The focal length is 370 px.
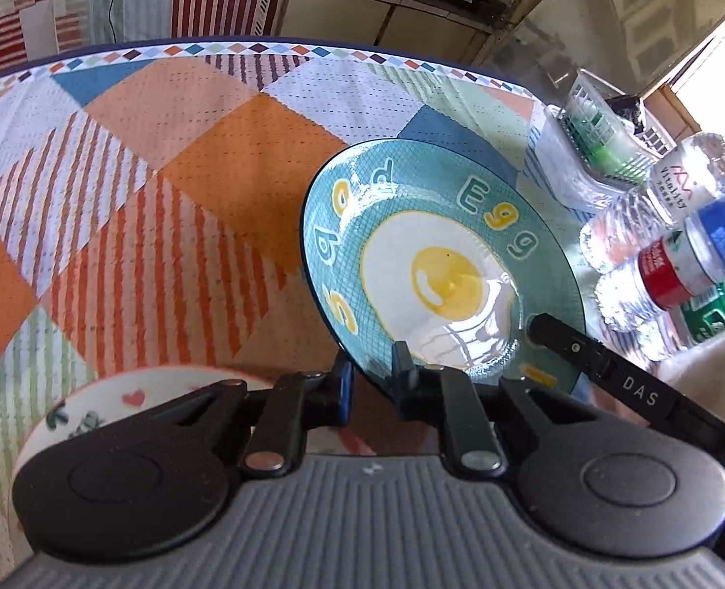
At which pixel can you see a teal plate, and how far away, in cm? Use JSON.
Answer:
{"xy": [440, 240], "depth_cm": 23.5}

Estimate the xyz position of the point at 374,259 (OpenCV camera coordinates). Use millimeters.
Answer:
(7, -20, 210)

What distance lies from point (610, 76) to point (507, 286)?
227.2 cm

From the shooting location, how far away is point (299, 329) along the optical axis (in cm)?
21.3

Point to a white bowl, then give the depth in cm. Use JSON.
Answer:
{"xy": [120, 408], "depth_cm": 13.4}

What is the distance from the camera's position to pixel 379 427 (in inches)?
7.97

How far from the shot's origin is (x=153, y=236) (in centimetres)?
20.5

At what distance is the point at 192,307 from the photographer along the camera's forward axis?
0.648 feet

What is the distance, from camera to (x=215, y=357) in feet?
0.628

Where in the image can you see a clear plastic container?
(598, 137)

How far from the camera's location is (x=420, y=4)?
2.928 ft

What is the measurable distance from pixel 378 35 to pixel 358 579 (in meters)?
1.307

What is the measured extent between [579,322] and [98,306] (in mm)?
306

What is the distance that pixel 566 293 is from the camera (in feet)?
0.750

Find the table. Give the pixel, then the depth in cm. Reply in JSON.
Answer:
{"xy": [169, 186], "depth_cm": 22.2}

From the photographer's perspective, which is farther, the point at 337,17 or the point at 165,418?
the point at 337,17

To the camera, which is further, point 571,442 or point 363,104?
point 363,104

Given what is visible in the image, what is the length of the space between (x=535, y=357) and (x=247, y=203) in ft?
0.702

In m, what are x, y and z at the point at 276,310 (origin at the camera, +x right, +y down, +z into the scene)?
(-0.051, 0.010, 0.213)

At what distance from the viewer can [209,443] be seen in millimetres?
65

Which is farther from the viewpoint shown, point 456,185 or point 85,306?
point 456,185
